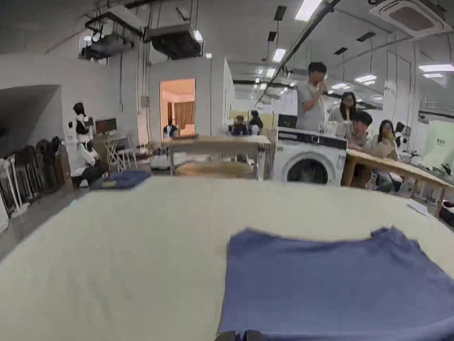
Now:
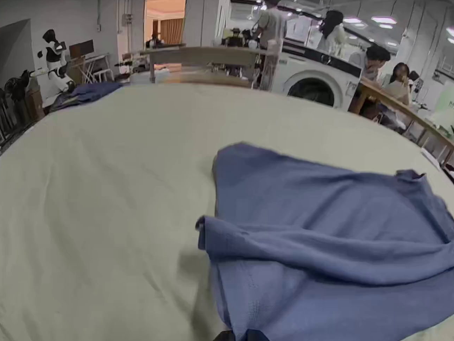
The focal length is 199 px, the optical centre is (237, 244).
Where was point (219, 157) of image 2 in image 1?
[231, 241]
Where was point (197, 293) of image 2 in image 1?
[219, 324]
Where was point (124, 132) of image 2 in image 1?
[162, 221]
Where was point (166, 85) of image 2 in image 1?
[184, 178]
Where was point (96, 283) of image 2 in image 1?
[154, 318]
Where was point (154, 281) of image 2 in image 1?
[193, 318]
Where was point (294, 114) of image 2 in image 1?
[289, 199]
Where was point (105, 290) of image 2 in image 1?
[161, 322]
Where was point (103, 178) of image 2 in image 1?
[152, 255]
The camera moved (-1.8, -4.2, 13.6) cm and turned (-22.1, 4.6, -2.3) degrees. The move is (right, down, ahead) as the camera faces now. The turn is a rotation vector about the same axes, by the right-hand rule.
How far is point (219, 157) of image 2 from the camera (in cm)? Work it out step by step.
Same point in image 1: (231, 241)
Lens distortion: too large to triangulate
Depth ~ 28.3 cm
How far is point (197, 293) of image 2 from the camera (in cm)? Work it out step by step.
Same point in image 1: (219, 324)
Lens distortion: too large to triangulate
Depth ~ 18.3 cm
